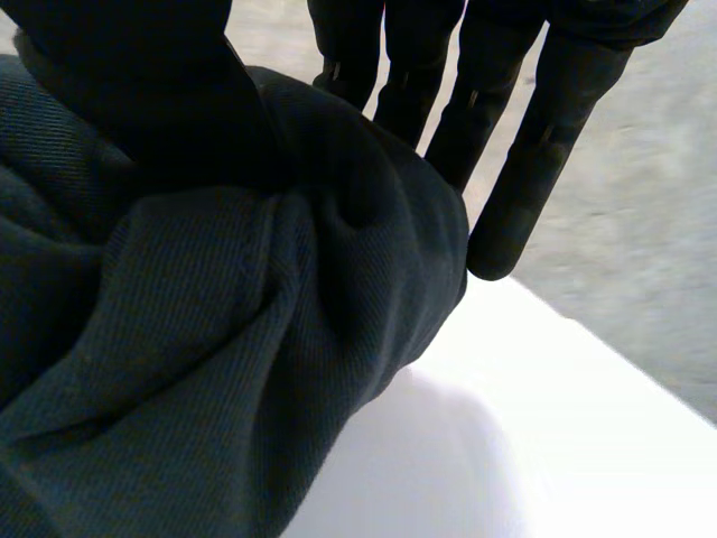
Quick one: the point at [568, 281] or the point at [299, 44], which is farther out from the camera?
The point at [568, 281].
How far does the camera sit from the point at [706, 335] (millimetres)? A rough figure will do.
552 millimeters.
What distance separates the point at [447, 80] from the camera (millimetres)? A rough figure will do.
468 millimeters.
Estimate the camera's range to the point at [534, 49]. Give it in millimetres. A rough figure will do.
460 millimeters.
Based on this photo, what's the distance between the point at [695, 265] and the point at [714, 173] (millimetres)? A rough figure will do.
109 millimeters.
